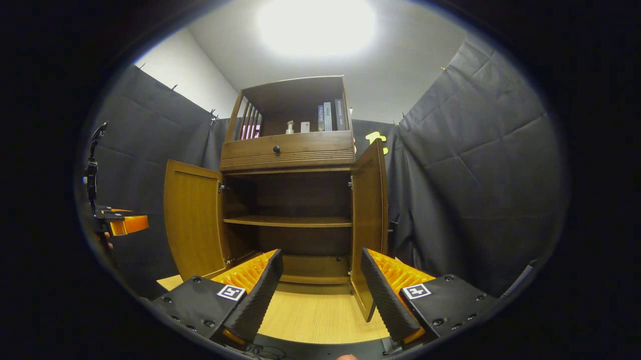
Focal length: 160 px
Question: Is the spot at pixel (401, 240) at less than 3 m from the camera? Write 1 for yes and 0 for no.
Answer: 1

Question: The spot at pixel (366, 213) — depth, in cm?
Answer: 36.4

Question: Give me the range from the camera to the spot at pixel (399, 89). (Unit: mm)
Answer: 1670

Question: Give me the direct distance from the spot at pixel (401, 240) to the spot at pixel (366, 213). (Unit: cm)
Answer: 101.8

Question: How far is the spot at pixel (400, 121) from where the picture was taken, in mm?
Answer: 1311

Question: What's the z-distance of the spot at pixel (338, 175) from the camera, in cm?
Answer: 61.9

